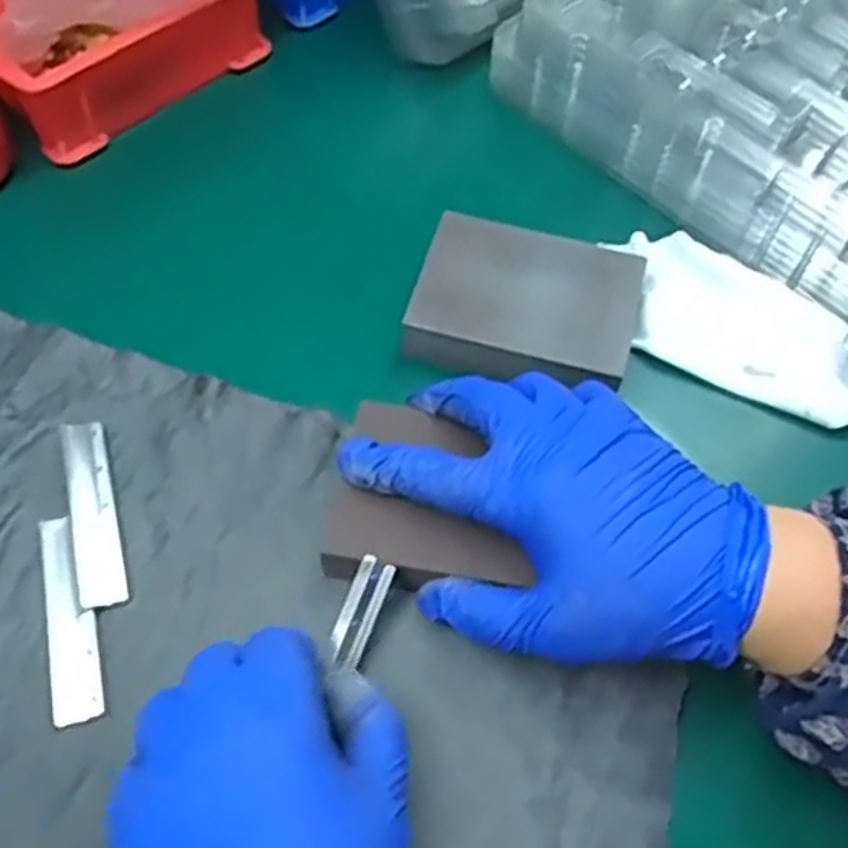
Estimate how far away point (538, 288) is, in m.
0.40
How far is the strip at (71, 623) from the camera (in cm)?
34.3
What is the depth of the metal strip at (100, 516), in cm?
36.4
